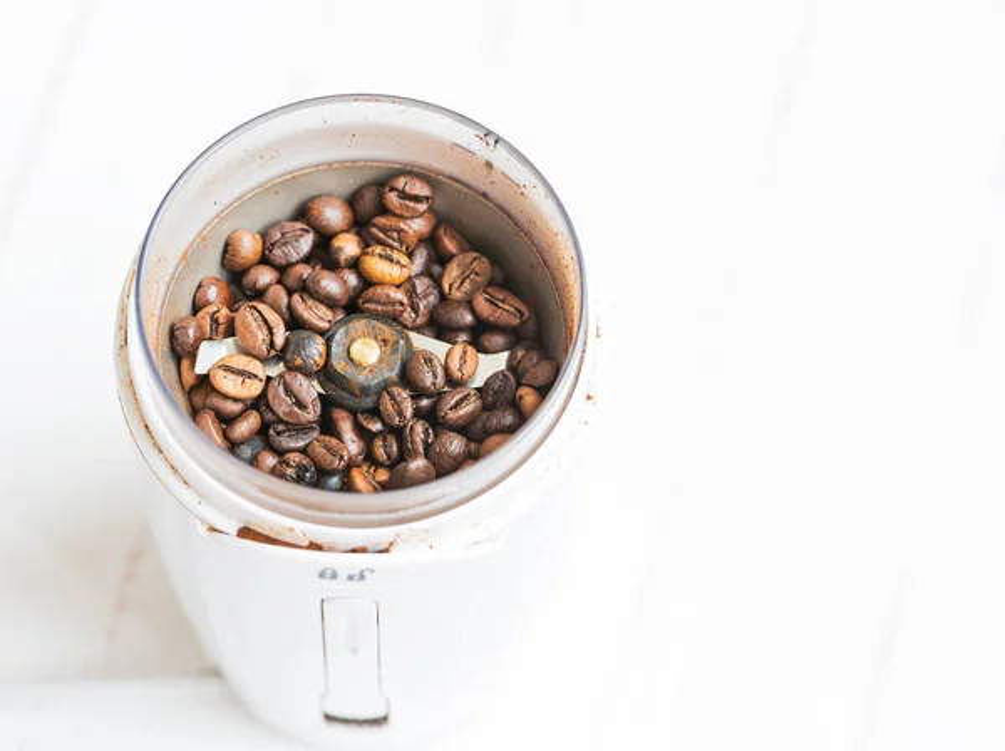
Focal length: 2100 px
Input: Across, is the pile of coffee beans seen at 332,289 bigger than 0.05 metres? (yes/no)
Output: Yes
